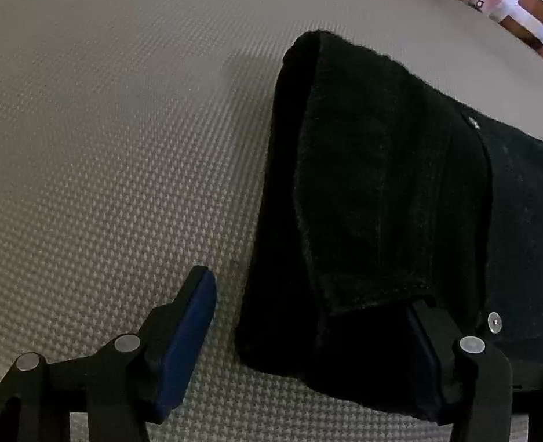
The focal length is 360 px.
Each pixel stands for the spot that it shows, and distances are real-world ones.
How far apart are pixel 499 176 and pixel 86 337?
0.198 m

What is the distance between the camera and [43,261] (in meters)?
0.115

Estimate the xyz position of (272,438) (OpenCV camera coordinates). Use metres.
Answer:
(-0.001, 0.078, 0.111)

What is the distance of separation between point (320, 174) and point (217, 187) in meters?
0.052

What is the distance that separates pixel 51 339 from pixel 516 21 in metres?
0.564

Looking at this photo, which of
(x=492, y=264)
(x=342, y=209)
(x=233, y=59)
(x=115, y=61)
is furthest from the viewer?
(x=233, y=59)

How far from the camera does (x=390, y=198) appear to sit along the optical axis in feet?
0.399

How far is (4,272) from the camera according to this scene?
0.108 m

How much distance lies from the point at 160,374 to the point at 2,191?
111 mm

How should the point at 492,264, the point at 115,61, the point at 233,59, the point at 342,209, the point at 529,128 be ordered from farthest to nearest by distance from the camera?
the point at 529,128 → the point at 233,59 → the point at 115,61 → the point at 492,264 → the point at 342,209

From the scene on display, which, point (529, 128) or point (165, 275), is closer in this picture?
point (165, 275)

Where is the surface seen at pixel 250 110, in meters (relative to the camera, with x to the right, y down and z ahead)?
(-0.011, -0.056, 0.175)

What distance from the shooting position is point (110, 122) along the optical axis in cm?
15.0

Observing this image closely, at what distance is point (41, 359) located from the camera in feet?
0.230

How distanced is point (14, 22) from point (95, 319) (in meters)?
0.193

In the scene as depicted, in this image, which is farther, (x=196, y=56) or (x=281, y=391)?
(x=196, y=56)

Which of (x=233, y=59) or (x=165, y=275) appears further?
(x=233, y=59)

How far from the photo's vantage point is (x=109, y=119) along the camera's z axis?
0.492 ft

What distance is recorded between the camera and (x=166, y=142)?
15.3cm

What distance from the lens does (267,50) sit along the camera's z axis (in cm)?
20.1

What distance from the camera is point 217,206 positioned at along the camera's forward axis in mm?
147

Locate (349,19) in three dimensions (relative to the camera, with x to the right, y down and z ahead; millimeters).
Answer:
(61, -161, 249)

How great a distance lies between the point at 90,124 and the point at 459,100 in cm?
25.5
